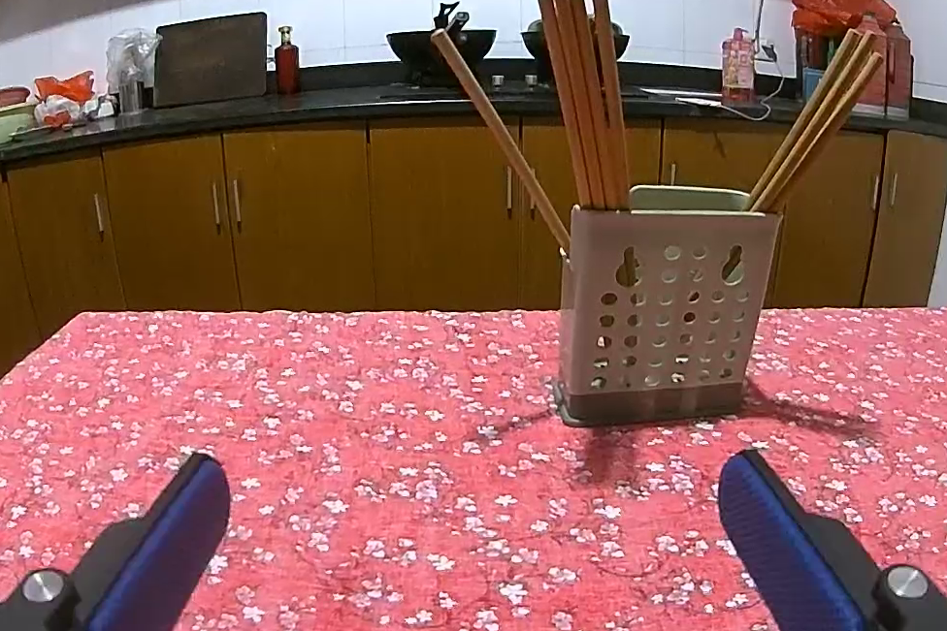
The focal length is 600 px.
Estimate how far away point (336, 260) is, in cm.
153.6
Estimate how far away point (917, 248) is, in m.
1.661
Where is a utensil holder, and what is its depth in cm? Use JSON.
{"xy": [664, 281], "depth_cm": 34.2}
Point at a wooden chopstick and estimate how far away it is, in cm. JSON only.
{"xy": [604, 49], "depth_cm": 25.5}
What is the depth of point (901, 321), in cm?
52.3
